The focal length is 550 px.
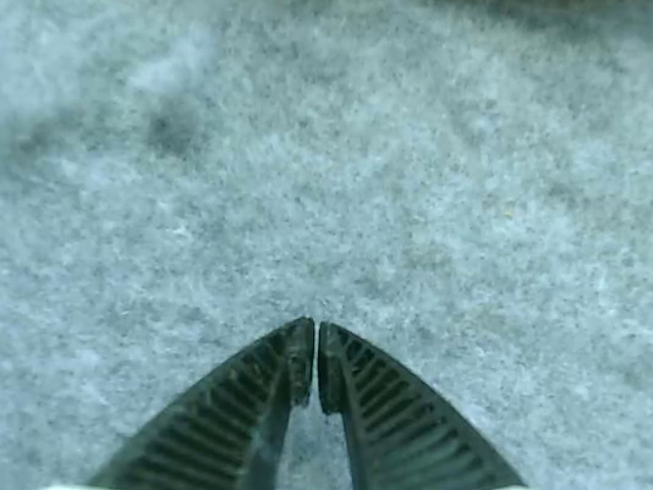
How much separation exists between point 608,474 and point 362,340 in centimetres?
7.2

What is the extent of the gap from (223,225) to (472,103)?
0.072 metres

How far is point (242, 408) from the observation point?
9.8cm

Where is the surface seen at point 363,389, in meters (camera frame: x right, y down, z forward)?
(0.007, 0.027, 0.102)

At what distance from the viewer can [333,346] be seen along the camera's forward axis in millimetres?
116

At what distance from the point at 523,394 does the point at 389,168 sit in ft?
0.214

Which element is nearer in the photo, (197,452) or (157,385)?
(197,452)

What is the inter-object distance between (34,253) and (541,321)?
12.6cm

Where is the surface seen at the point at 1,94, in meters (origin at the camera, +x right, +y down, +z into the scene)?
(-0.082, -0.038, 0.143)

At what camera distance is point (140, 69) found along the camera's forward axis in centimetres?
14.4

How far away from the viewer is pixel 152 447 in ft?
0.289

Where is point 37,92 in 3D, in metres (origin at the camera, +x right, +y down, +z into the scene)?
(-0.073, -0.039, 0.143)

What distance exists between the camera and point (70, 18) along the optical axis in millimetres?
145

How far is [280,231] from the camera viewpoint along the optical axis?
0.457ft

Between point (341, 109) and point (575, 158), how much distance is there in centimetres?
6.2

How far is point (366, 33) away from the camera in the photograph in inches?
5.69

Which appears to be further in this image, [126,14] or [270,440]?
[126,14]

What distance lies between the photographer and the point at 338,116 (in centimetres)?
14.2

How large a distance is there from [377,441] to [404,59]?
0.321 ft

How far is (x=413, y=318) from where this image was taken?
136 mm
